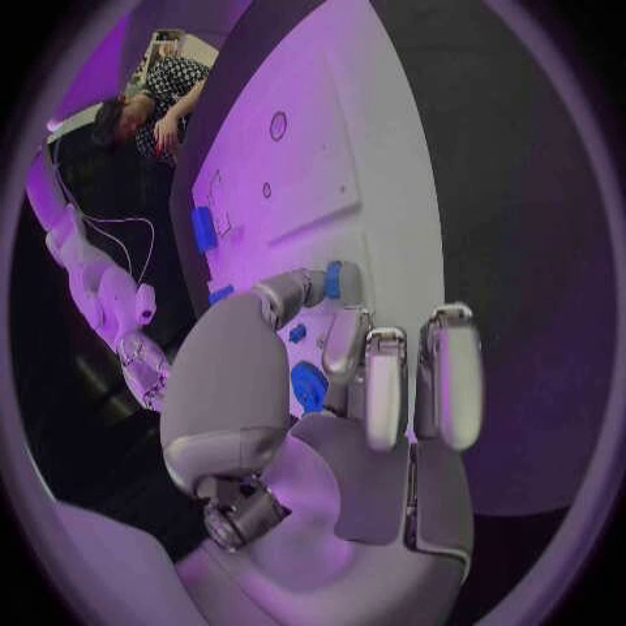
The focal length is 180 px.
In this photo, of the spot at pixel [232, 278] and the spot at pixel [295, 183], the more distant one is the spot at pixel [232, 278].
The distance between the lens and the small blue peg at [333, 281] is 12.2 cm.
The distance from the camera to the spot at pixel [378, 309] exceeds that to the spot at pixel [437, 200] by 4.8 cm.
From the small blue peg at [333, 281] to the spot at pixel [378, 309] it is 4.1 cm.
